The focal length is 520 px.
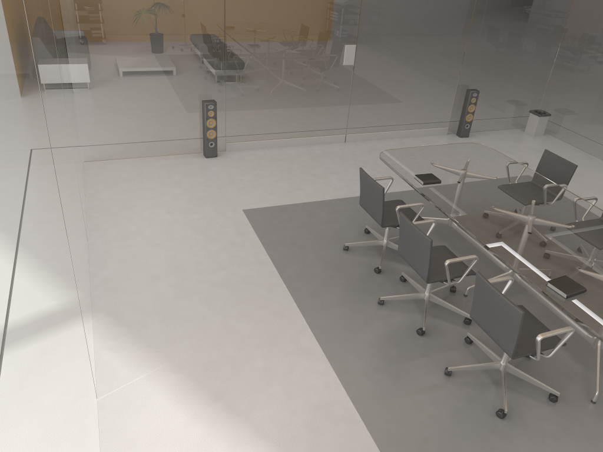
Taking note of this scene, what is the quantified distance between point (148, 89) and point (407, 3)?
3.41 meters

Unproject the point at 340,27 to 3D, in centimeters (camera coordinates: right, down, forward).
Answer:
(49, -247, 649)

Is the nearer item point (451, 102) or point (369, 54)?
point (369, 54)

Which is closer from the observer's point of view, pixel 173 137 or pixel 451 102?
pixel 173 137

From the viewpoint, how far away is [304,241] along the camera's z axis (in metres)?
4.99

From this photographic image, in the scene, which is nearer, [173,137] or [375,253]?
[375,253]

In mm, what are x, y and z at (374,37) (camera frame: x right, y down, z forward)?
(944, -2423, 6726)

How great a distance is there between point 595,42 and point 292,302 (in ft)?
20.1

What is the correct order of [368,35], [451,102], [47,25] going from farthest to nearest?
[451,102] → [368,35] → [47,25]

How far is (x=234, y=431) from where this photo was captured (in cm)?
310

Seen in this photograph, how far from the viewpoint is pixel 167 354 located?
3604 millimetres

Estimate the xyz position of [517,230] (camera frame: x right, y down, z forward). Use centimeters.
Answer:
(164, 3, 397)

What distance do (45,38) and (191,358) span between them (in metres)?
2.18

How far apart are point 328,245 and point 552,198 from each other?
6.59ft

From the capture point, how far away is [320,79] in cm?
673

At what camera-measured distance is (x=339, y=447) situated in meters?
3.05

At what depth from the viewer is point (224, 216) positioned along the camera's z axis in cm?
530

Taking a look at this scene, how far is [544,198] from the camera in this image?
14.8 ft

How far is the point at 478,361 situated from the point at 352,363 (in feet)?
3.02

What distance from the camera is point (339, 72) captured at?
678cm

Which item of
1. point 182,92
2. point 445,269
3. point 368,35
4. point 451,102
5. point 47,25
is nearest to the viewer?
point 47,25

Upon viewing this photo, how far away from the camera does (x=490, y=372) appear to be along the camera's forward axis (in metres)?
3.66

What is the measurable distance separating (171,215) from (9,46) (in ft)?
12.4
